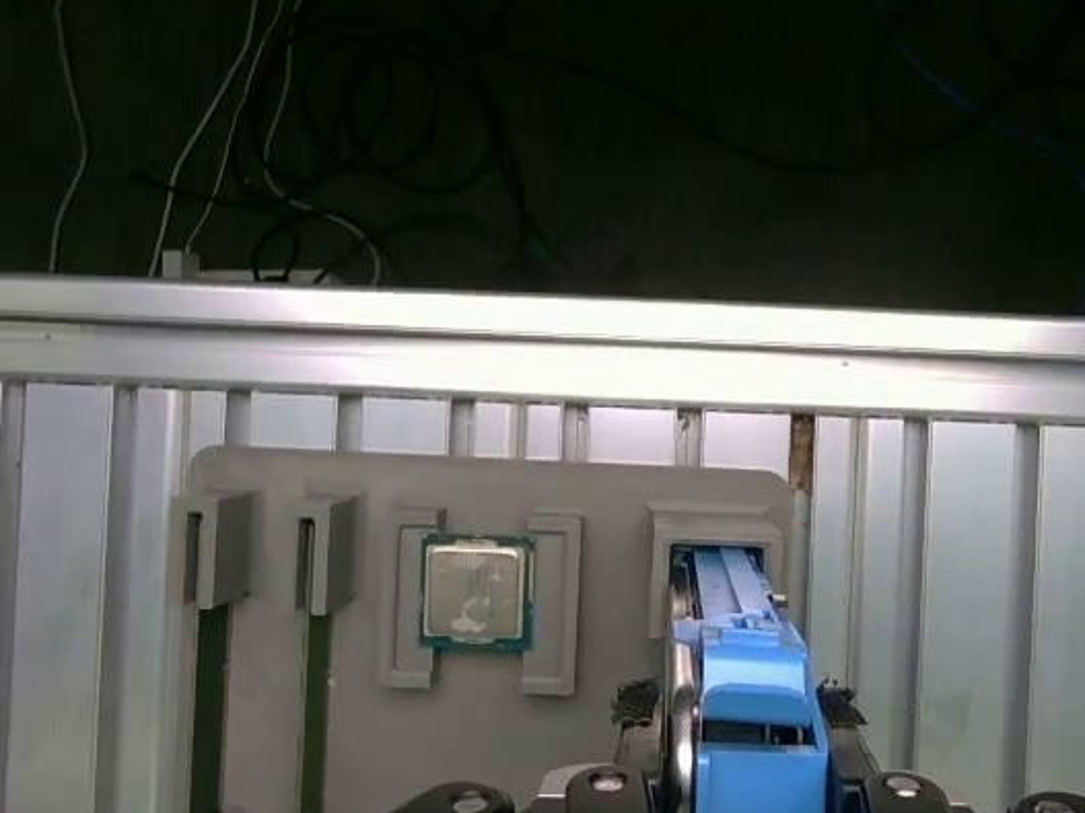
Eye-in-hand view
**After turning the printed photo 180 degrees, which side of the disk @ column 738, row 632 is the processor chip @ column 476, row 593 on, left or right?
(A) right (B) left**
A

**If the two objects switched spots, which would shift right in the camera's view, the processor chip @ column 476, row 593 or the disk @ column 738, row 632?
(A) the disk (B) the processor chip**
B

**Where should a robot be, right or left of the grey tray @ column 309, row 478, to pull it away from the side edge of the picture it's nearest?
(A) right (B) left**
A

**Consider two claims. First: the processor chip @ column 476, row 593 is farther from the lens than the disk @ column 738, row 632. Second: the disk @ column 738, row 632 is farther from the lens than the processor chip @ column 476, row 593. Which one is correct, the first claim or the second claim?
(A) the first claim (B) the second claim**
A

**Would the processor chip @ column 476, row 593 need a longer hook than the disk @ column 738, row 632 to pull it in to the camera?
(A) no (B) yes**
B

